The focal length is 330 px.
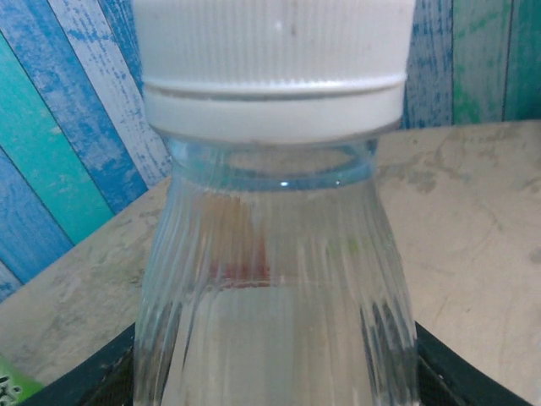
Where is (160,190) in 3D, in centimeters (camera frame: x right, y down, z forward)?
(-23.1, -2.6, 68.0)

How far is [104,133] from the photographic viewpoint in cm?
63.6

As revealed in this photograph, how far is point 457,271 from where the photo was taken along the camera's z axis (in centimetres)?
31.4

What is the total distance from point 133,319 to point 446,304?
12.93 inches

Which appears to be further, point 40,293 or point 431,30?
point 431,30

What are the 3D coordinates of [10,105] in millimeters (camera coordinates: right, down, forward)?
(-405, -152, 506)

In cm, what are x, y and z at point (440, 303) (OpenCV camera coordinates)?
(15.0, 8.8, 29.0)

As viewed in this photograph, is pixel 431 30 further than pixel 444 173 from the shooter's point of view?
Yes

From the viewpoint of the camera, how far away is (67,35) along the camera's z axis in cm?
57.4

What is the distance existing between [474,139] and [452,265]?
29.3cm

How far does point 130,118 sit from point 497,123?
68.7 cm

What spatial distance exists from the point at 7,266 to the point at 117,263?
17.8cm

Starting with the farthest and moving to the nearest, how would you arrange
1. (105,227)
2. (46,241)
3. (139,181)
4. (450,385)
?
(139,181) → (105,227) → (46,241) → (450,385)

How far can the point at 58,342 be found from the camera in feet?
1.236

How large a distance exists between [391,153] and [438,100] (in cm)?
17.7

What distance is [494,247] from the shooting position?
32.7 centimetres

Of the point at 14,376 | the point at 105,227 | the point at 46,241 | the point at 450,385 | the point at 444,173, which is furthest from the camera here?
the point at 105,227

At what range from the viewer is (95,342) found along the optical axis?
1.182 ft

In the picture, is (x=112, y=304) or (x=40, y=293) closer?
(x=112, y=304)

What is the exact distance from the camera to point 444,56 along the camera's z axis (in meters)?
0.578

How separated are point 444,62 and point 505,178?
27.8 cm

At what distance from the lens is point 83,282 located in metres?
0.467

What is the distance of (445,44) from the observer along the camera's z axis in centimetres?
56.8
